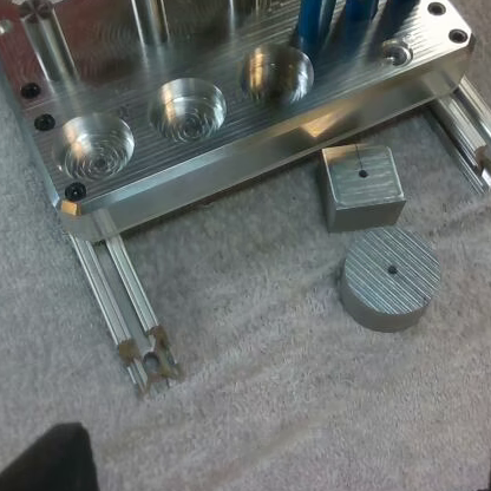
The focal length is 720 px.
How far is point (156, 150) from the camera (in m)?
0.368
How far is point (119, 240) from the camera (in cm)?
38.2
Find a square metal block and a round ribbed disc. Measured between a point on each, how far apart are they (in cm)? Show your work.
Square metal block: pixel (362, 192), depth ~ 38.9 cm
Round ribbed disc: pixel (391, 269), depth ~ 37.0 cm
Gap in the image plane ~ 4.3 cm
Depth gap = 38.9 - 37.0 = 1.9 cm
Total distance = sqrt(gap in the image plane**2 + depth gap**2) = sqrt(4.3**2 + 1.9**2) = 4.7 cm
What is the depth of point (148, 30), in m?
0.387
